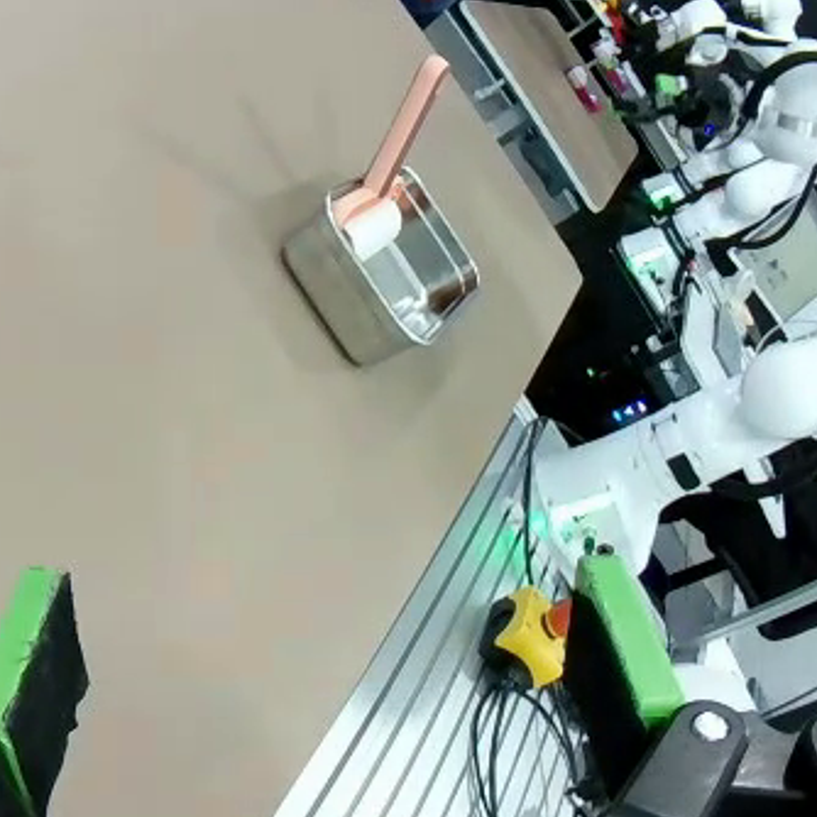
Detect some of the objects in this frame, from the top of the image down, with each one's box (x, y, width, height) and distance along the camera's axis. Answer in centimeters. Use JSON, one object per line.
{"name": "pink handled brush", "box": [330, 54, 120, 205], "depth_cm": 64.6}
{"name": "metal rectangular container", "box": [281, 169, 198, 195], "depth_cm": 71.8}

